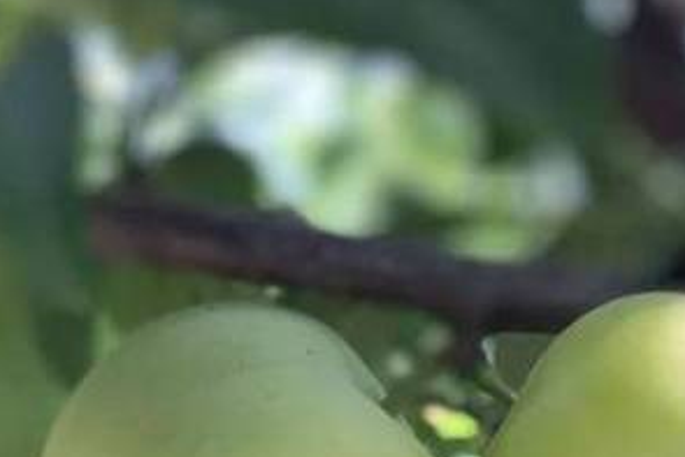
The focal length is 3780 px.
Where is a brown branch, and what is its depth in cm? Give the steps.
Pixel: (349, 263)
Edge pixels: (94, 221), (632, 291)
Apparent size = √((632 − 94)² + (291 − 221)²) = 543 px
Real size ≈ 6.3 cm
Depth = focal length × real size ÷ apparent size = 3780 × 6.3 ÷ 543 = 43.9 cm
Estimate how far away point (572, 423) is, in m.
0.35
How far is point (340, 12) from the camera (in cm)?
63.0
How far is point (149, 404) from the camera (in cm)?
35.6
